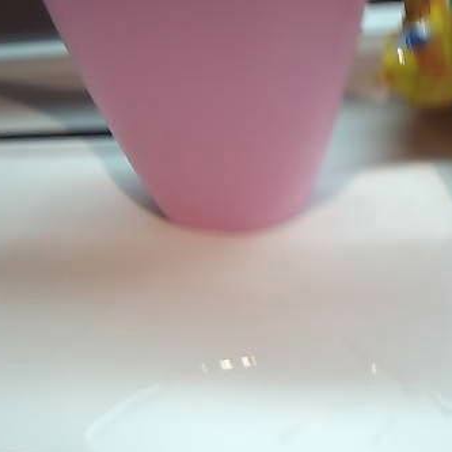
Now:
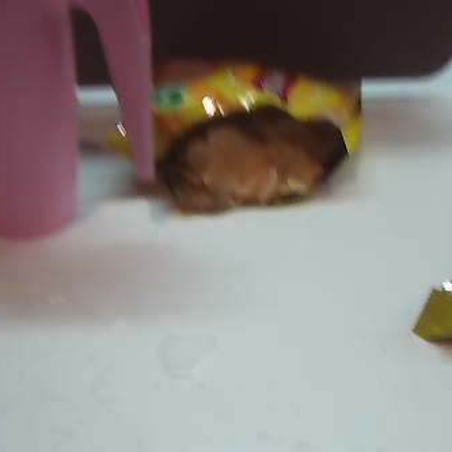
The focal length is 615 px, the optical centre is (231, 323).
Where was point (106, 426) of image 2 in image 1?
out of view
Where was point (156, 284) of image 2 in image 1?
out of view
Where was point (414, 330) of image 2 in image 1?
out of view
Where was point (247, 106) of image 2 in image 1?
out of view
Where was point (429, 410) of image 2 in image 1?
out of view
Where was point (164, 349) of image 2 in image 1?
out of view
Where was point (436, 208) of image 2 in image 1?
out of view
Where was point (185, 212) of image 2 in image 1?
out of view
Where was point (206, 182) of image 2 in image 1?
out of view
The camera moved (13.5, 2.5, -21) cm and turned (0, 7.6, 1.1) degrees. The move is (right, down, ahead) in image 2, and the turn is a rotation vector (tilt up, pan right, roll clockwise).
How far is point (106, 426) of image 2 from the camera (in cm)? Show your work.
Match in image 1: out of view, so can't triangulate
Estimated depth: about 37.5 cm
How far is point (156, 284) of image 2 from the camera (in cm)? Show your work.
Match in image 1: out of view, so can't triangulate
Estimated depth: about 46.8 cm
